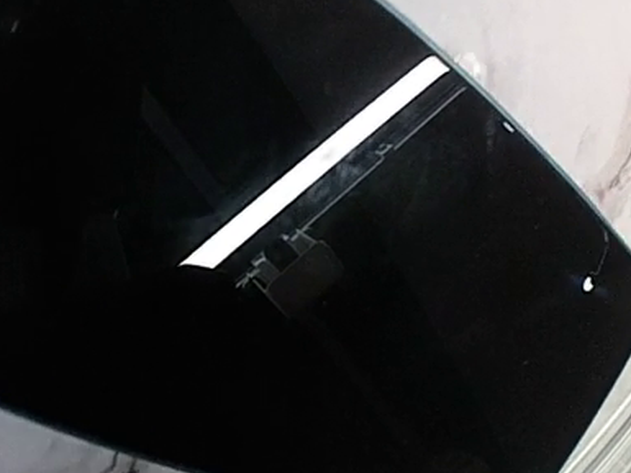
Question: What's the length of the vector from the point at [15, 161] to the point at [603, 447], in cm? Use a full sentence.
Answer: In the real scene, the point at [15, 161] and the point at [603, 447] are separated by 16.2 centimetres, point to point.

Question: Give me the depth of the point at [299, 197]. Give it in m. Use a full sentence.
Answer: Looking through the camera, the point at [299, 197] is about 0.077 metres away.

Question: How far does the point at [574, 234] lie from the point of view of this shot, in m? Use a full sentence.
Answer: Relative to the camera, the point at [574, 234] sits at a depth of 0.103 metres.

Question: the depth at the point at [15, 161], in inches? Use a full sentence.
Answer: The point at [15, 161] is at a depth of 2.4 inches.

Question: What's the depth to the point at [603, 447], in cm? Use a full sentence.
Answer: The distance between the lens and the point at [603, 447] is 14.0 centimetres.

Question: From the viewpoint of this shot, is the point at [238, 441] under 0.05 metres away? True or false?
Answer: False.

